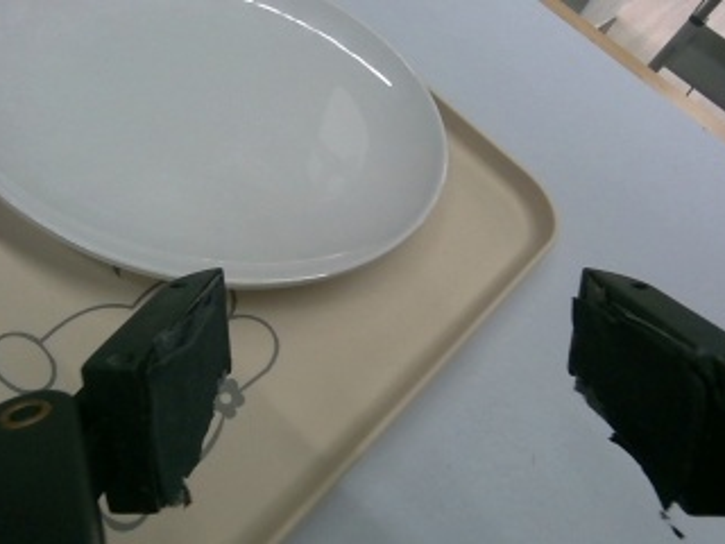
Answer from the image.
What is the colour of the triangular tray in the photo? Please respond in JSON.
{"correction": "The tray is not triangular; its visible corner is rounded and its shape appears rectangular.", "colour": "beige"}
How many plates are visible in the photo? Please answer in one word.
One
So how far away from us is pixel column 481, row 184 in this picture (centimetres)? Round it.
26
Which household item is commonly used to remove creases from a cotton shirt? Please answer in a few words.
A clothes iron
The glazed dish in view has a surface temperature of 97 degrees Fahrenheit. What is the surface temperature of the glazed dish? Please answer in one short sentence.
The surface temperature of the glazed dish is 97 degrees Fahrenheit.
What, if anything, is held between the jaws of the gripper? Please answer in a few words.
Nothing at all
